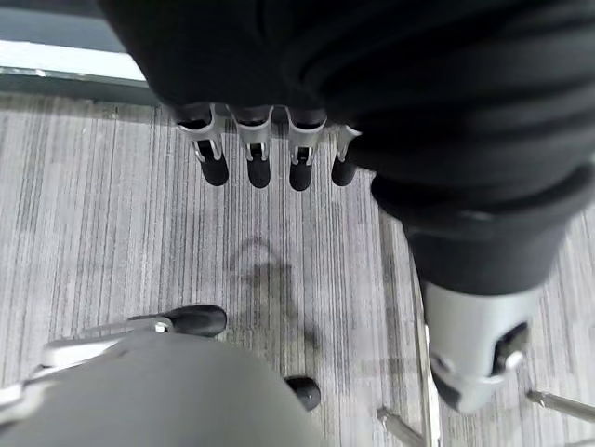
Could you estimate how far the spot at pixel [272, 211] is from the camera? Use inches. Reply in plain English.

Close to 25.3 inches.

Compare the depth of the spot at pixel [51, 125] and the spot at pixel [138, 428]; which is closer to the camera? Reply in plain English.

The closer one is the spot at pixel [138, 428].

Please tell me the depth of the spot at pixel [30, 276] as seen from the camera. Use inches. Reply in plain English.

I'd say 20.4 inches.

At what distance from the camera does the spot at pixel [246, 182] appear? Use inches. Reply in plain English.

It's 25.1 inches away.

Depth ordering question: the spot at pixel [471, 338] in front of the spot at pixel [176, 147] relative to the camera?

Yep.

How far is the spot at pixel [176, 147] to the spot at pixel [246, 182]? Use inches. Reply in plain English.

That's roughly 6.3 inches.

